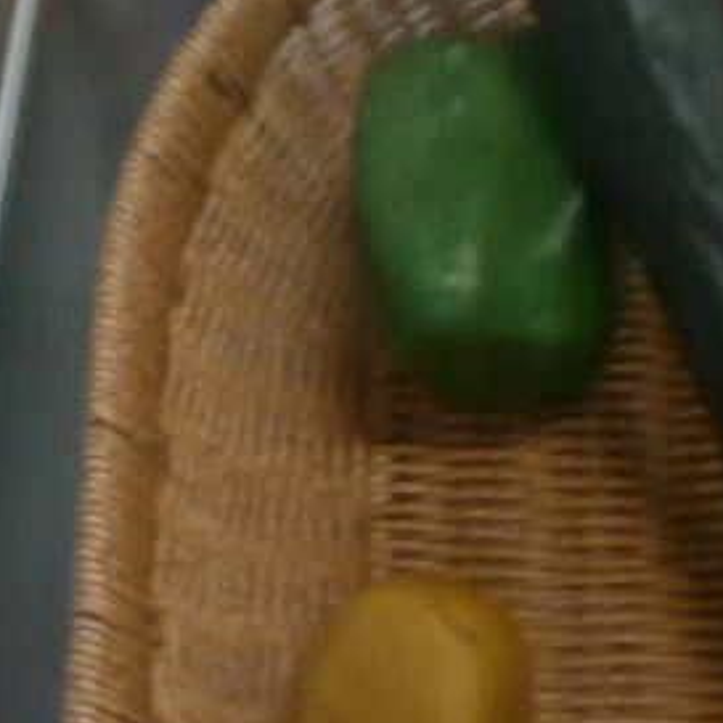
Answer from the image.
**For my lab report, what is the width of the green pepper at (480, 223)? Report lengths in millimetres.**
It's about 52 millimetres across.

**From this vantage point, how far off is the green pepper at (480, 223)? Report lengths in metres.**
Estimated at 0.367 metres.

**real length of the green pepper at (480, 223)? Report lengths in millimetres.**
Around 90 millimetres, longest side.

